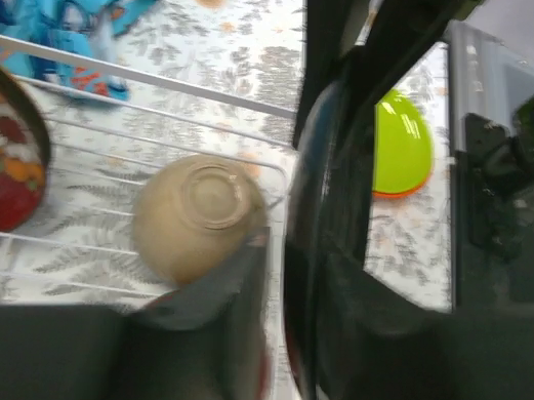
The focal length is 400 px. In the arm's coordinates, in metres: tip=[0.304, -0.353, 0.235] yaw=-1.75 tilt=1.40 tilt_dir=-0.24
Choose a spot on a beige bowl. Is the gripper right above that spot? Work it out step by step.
Beige bowl: pixel (197, 208)
Going straight down, the gripper lands at: (291, 238)
Offset right in the image ≈ -0.027 m
Offset up in the image ≈ 0.069 m
Image right, in the arm's axes = (cos(yaw), sin(yaw)) = (cos(-1.75), sin(-1.75)) = (-0.178, -0.984)
Image up, in the arm's axes = (-sin(yaw), cos(yaw)) = (0.984, -0.178)
Move = offset right * image right + offset up * image up = -0.027 * (-0.178, -0.984) + 0.069 * (0.984, -0.178) = (0.073, 0.014) m
New position = tip + move = (0.304, -0.353) + (0.073, 0.014) = (0.377, -0.339) m
Length of the move = sqrt(0.073^2 + 0.014^2) = 0.074 m
Lined up (within 0.02 m)? 0.074 >= 0.02, so no
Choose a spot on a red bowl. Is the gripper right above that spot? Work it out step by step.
Red bowl: pixel (12, 142)
Going straight down, the gripper lands at: (291, 238)
Offset right in the image ≈ -0.148 m
Offset up in the image ≈ 0.093 m
Image right, in the arm's axes = (cos(yaw), sin(yaw)) = (cos(-1.75), sin(-1.75)) = (-0.178, -0.984)
Image up, in the arm's axes = (-sin(yaw), cos(yaw)) = (0.984, -0.178)
Move = offset right * image right + offset up * image up = -0.148 * (-0.178, -0.984) + 0.093 * (0.984, -0.178) = (0.118, 0.129) m
New position = tip + move = (0.304, -0.353) + (0.118, 0.129) = (0.422, -0.224) m
Length of the move = sqrt(0.118^2 + 0.129^2) = 0.175 m
Lined up (within 0.02 m)? 0.175 >= 0.02, so no
